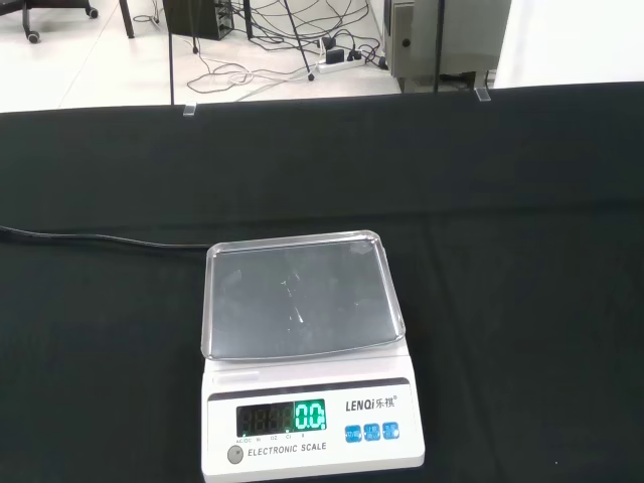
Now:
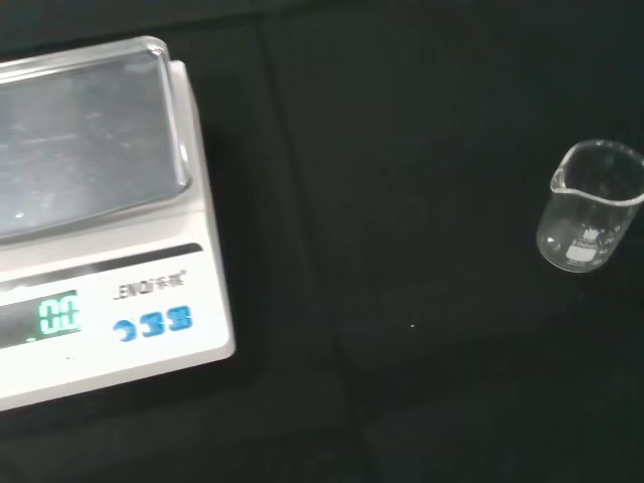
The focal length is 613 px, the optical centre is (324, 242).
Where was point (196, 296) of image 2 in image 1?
[403, 416]
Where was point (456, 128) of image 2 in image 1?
[580, 316]
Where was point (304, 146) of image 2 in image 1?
[463, 316]
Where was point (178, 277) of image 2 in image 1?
[391, 400]
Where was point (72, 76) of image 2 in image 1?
[315, 251]
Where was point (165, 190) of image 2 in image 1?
[385, 338]
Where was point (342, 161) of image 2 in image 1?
[493, 331]
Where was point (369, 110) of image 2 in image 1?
[511, 294]
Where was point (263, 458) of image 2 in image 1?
out of view
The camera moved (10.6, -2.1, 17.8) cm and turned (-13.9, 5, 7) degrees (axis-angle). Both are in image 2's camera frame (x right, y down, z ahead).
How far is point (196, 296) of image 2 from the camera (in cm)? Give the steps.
In image 1: (403, 416)
Lens distortion: small
Corrected for the turn = (403, 416) rotated by (13.9, -5, -7) degrees = (358, 255)
Shift in x = 358 - 196 = 162 px
Pixels from centre = 358 - 324 = 34 px
Depth = (focal length * move right - pixels from centre * move ahead) / shift = (613 * 10.6 - 34 * 17.8) / 162 = (6497.8 - 605.2) / 162 = 5892.6 / 162 = 36.4 cm
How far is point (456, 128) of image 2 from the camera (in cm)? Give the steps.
In image 1: (580, 316)
Lens distortion: small
Corrected for the turn = (580, 316) rotated by (13.9, -5, -7) degrees = (518, 139)
Shift in x = 518 - 456 = 62 px
Pixels from centre = 518 - 324 = 194 px
Depth = (focal length * move right - pixels from centre * move ahead) / shift = (613 * 10.6 - 194 * 17.8) / 62 = (6497.8 - 3453.2) / 62 = 3044.6 / 62 = 49.1 cm
